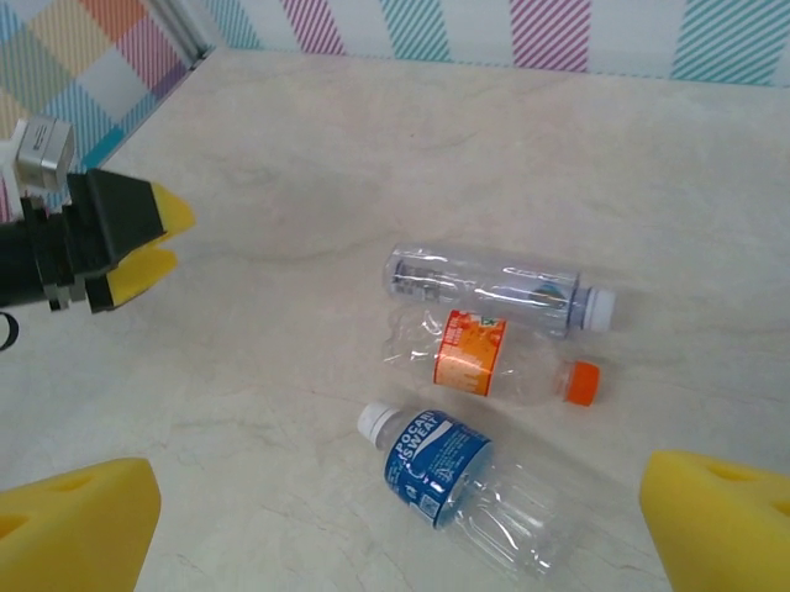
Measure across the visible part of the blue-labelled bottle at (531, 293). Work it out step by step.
Real size ≈ 17.6 cm
Opposite edges: (389, 259), (611, 313)
Size in the image = √((611 − 389)² + (313 − 259)²) = 228 px
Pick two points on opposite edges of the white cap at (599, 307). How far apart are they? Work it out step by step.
Real size ≈ 3.0 cm
Opposite edges: (595, 331), (603, 290)
Size in the image = √((603 − 595)² + (331 − 290)²) = 42 px
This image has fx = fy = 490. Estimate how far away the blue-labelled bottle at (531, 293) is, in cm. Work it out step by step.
Distance = focal length × real size ÷ size in the image = 490 × 17.6 ÷ 228 = 37.8 cm
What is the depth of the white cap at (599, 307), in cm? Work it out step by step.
Distance = focal length × real size ÷ size in the image = 490 × 3.0 ÷ 42 = 35.0 cm
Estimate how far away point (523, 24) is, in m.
0.54
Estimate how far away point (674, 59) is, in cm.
49.5
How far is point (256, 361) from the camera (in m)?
0.46
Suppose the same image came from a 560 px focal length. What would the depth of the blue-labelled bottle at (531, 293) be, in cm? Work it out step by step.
Distance = focal length × real size ÷ size in the image = 560 × 17.6 ÷ 228 = 43.2 cm
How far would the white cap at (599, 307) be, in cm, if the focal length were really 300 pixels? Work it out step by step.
Distance = focal length × real size ÷ size in the image = 300 × 3.0 ÷ 42 = 21.4 cm
